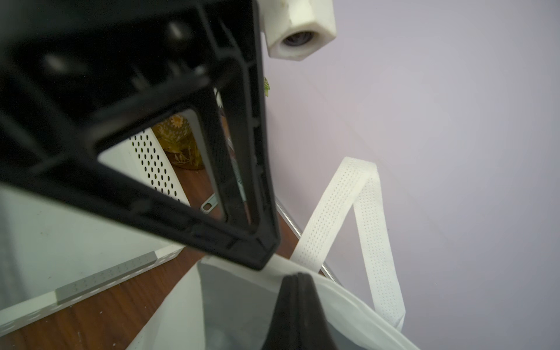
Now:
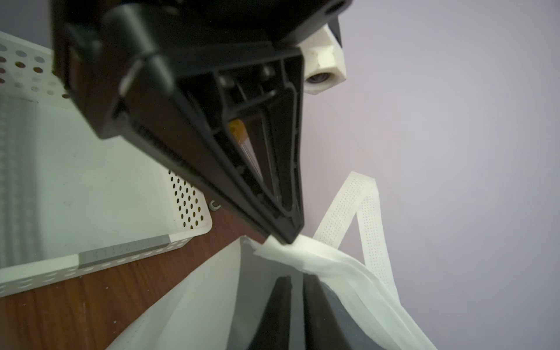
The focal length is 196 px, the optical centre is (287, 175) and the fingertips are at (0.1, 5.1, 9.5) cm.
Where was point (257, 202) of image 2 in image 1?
[189, 238]
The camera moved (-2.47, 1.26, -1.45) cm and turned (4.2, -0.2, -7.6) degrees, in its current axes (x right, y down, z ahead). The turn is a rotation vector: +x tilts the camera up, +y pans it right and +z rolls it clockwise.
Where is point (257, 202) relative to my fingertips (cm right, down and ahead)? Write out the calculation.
In image 1: (189, 238)
Lens distortion: small
Corrected for the turn = (189, 238) rotated by (-4.2, 0.2, 7.6) degrees = (179, 240)
Shift in x = 179 - 257 = -78 px
Pixels from centre = 179 - 287 = -108 px
Depth = (focal length · move right - pixels from centre · move ahead) / shift = (196 · (-2.47) - (-108) · (-1.45)) / (-78) = (-484.12 - 156.6) / (-78) = -640.72 / (-78) = 8.2 cm
Right of the camera = (x - centre x) · depth / focal length = (257 - 287) · 8.2 / 196 = -1.3 cm
Down from the camera = (y - centre y) · depth / focal length = (202 - 175) · 8.2 / 196 = 1.1 cm
From the fingertips = (right, down, depth) - fingertips = (-1.3, 1.1, 8.2) - (0.1, 5.1, 9.5) = (-1.4, -4.0, -1.3) cm
Between the fingers? no
